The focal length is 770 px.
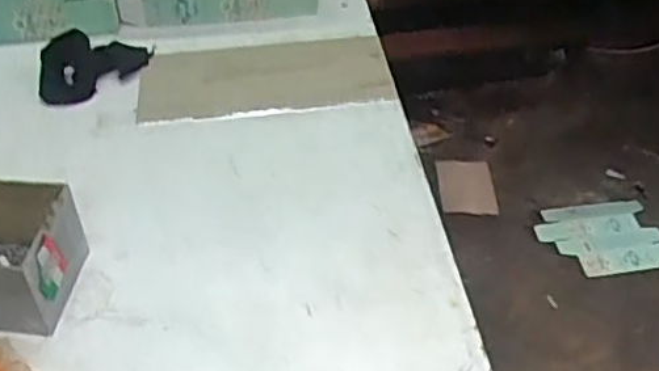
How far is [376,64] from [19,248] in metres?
0.454

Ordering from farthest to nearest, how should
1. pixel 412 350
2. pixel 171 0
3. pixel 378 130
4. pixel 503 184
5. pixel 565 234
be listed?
pixel 503 184 → pixel 565 234 → pixel 171 0 → pixel 378 130 → pixel 412 350

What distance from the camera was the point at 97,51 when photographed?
91.5cm

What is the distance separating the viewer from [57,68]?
891 mm

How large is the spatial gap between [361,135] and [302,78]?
0.134m

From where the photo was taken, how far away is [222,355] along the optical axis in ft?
2.012

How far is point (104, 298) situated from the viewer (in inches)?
26.19

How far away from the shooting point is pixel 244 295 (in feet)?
2.164

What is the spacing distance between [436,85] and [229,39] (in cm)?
100.7

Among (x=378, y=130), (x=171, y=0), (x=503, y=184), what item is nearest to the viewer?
(x=378, y=130)

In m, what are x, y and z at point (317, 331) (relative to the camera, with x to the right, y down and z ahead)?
(-0.010, 0.118, 0.627)

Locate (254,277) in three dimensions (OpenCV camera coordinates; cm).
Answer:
(-6.6, 8.0, 67.6)

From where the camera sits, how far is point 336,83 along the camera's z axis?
2.995 ft

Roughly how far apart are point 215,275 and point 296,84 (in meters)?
0.319

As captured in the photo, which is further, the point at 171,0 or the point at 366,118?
the point at 171,0

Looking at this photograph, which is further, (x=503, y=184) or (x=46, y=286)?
(x=503, y=184)

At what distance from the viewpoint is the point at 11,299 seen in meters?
0.603

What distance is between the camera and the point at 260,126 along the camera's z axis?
0.821 m

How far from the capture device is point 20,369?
603 millimetres

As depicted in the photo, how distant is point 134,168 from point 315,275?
9.21 inches

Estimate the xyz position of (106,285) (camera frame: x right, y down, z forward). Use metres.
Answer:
(-0.195, 0.087, 0.675)

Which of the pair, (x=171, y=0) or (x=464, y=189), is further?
(x=464, y=189)

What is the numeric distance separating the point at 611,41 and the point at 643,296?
769 millimetres
